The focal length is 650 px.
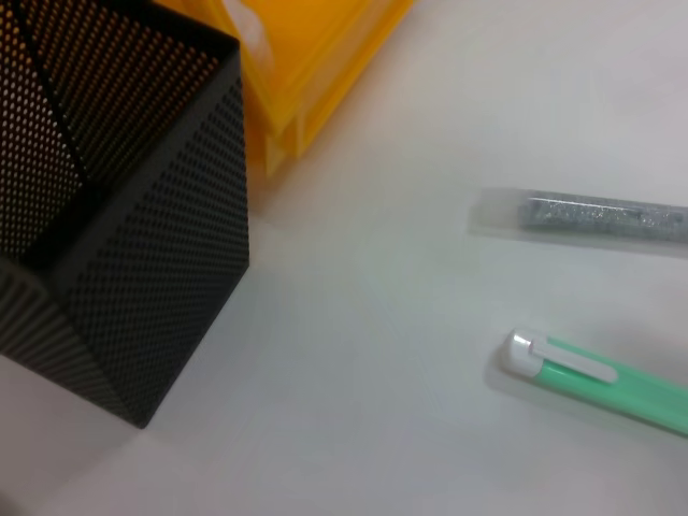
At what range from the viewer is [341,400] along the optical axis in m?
0.231

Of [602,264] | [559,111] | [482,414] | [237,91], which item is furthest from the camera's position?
[559,111]

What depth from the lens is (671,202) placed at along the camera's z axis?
0.289m

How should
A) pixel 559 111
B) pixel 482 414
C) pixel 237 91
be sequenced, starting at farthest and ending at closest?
pixel 559 111 > pixel 482 414 > pixel 237 91

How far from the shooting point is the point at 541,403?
239 mm

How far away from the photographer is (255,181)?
0.889 ft

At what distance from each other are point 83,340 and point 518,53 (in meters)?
0.259

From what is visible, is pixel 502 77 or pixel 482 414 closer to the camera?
pixel 482 414

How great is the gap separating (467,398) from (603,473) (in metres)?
0.052

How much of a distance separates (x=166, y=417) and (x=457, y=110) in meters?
0.185

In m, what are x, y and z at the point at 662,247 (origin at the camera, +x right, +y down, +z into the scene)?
(0.136, -0.006, 0.277)

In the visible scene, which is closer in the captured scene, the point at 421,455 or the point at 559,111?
the point at 421,455

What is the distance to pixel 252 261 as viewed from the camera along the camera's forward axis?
0.252 m

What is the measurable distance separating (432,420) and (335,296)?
0.058m

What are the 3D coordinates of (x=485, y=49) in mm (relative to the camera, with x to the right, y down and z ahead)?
(73, -103, 323)

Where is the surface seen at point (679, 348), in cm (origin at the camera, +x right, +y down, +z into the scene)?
(13.2, 3.4, 25.5)

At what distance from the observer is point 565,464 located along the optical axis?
0.229m

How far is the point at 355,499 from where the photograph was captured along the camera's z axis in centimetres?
21.6

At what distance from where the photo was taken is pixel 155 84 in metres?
0.179

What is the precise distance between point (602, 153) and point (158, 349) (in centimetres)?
21.6

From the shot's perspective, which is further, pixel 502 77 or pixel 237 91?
pixel 502 77

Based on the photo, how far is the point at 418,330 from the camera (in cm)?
24.7

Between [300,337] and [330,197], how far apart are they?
0.209 ft
